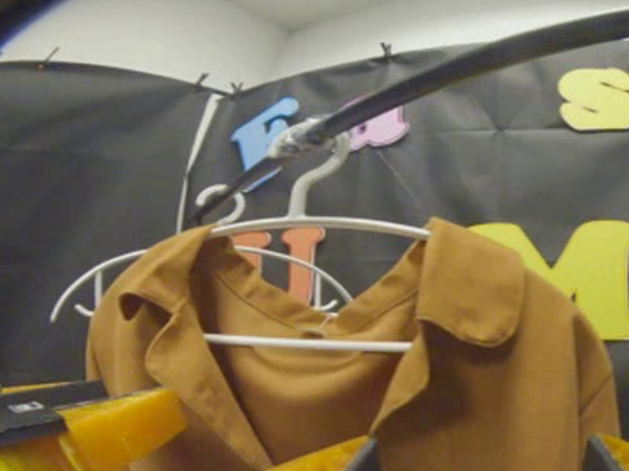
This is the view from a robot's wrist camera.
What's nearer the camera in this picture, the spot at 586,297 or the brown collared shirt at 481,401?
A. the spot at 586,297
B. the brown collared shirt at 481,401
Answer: B
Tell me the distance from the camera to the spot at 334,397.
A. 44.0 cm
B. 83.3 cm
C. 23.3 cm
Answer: C
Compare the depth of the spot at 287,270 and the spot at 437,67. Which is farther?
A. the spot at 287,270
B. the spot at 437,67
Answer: A
